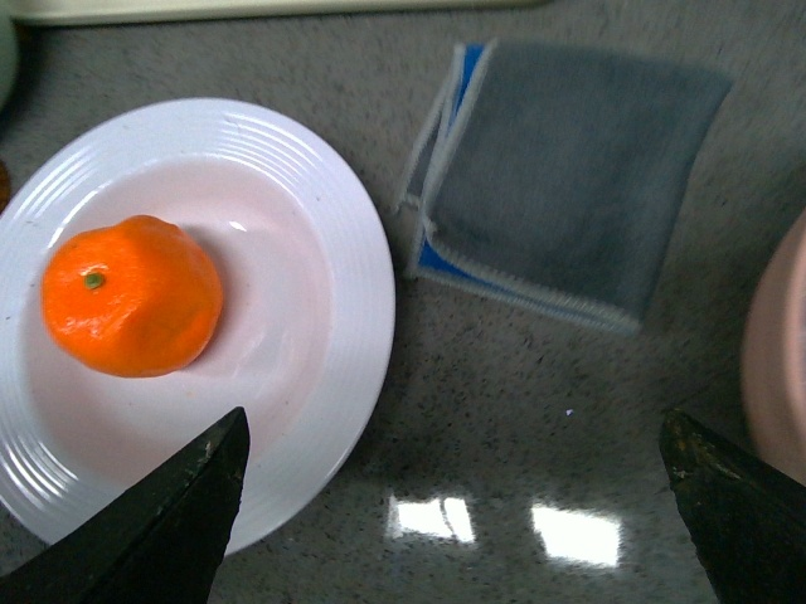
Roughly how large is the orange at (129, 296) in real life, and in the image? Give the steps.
Physical span ≈ 6.8 cm
Edges: (108, 227), (155, 376)
Span in the image = √((155 − 108)² + (376 − 227)²) = 156 px
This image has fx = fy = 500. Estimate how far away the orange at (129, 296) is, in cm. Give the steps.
Distance from the camera = focal length × physical span / span in the image = 500 × 6.8 / 156 = 21.8 cm
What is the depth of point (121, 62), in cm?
31.7
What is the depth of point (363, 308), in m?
0.224
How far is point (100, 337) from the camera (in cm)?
20.3
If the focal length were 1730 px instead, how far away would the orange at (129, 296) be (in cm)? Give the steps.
Distance from the camera = focal length × physical span / span in the image = 1730 × 6.8 / 156 = 75.4 cm
